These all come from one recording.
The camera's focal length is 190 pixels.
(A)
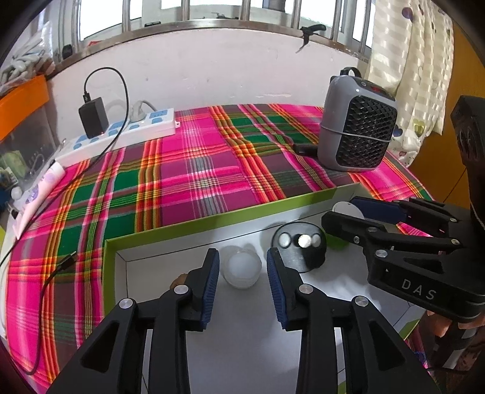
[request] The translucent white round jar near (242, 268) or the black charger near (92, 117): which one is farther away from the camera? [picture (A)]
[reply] I think the black charger.
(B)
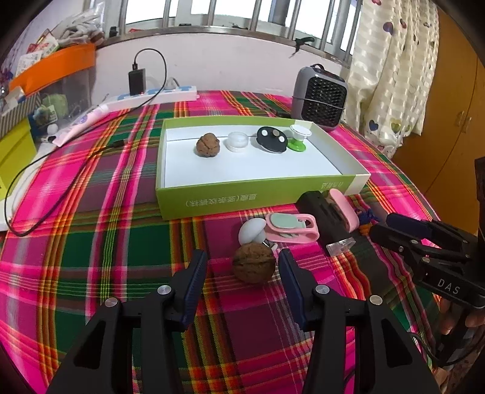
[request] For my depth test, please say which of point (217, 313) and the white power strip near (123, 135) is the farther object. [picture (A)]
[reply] It's the white power strip near (123, 135).
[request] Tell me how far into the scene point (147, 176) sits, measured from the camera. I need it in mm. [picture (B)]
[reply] Approximately 187 millimetres.
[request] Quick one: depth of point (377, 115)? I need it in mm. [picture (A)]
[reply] 162 millimetres from the camera.
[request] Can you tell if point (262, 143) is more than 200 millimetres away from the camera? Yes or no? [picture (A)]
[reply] yes
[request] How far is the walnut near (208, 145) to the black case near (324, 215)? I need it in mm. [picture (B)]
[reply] About 145 millimetres apart.
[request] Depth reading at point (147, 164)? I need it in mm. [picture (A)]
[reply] The depth is 225 millimetres.
